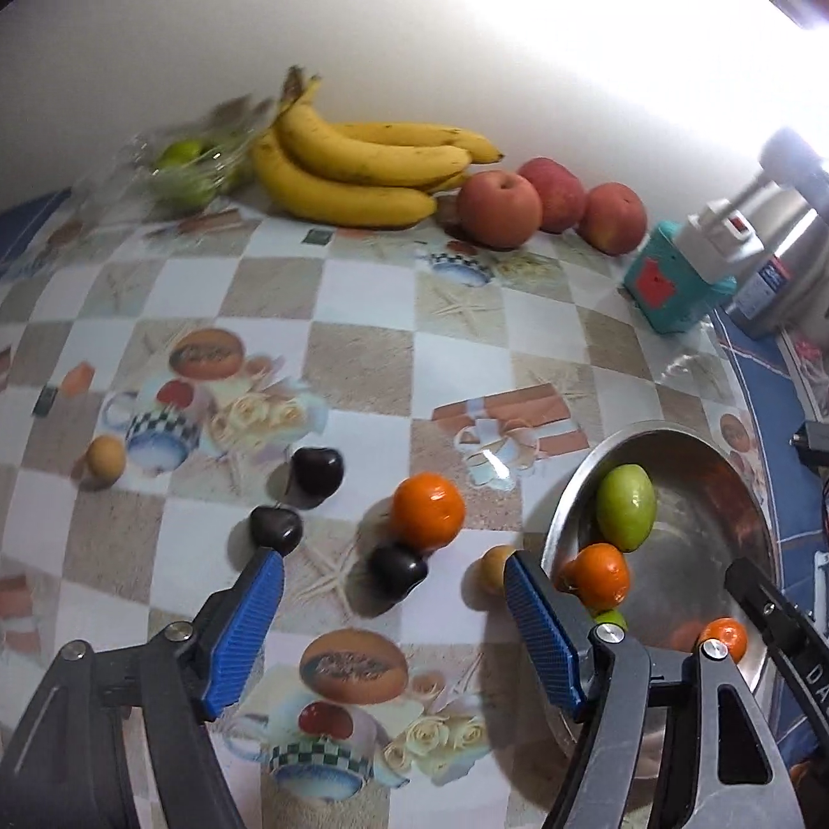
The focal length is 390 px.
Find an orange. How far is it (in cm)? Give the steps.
Position in the image: (427, 507)
Endpoints: (394, 491), (458, 531)
Apparent size = √((458 − 394)² + (531 − 491)²) = 75 px
Actual size ≈ 3.6 cm
Depth = focal length × actual size ÷ apparent size = 390 × 3.6 ÷ 75 = 18.7 cm
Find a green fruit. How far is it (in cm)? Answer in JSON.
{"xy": [625, 496], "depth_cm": 19.0}
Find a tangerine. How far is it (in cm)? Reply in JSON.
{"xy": [601, 577], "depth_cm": 17.3}
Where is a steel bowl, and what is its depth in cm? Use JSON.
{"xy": [710, 522], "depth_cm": 22.3}
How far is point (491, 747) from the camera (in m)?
0.160
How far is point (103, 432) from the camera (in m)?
0.199
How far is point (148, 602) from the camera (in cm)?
16.9
